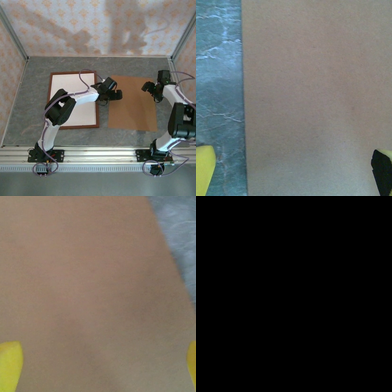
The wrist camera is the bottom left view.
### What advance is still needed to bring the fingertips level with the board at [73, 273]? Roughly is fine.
The board at [73, 273]: 0.08 meters.

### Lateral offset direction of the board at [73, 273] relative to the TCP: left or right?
Left, I think.

